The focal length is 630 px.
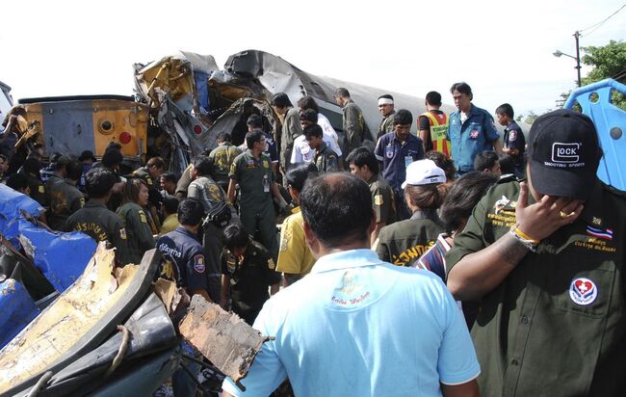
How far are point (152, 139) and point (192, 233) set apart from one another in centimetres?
645

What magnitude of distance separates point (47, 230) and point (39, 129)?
638 cm

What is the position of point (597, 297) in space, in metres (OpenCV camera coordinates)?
(0.84, 0.29, 1.86)

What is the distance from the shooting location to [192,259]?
482 centimetres

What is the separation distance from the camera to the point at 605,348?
1.85m

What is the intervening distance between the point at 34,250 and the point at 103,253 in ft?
4.91

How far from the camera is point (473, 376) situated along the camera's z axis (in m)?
1.75

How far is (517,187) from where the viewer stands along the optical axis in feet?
7.02

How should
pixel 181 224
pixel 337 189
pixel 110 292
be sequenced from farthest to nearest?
1. pixel 181 224
2. pixel 110 292
3. pixel 337 189

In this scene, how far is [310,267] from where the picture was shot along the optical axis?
176 inches

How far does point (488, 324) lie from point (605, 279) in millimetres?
401

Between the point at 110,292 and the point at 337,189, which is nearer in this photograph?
the point at 337,189

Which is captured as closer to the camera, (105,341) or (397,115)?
(105,341)

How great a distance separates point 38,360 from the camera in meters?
2.16

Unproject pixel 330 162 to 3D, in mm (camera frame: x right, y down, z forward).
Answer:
(193, -392, 6859)

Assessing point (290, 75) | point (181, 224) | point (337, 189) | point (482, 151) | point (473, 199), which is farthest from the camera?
point (290, 75)

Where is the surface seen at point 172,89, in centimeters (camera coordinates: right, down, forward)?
(-243, -189, 1097)

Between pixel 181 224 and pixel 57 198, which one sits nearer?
pixel 181 224

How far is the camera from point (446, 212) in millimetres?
2852

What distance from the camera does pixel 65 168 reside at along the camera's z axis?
724 cm

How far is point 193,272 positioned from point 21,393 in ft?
9.39

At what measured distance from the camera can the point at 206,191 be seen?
22.4 ft

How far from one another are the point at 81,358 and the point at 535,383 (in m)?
1.40
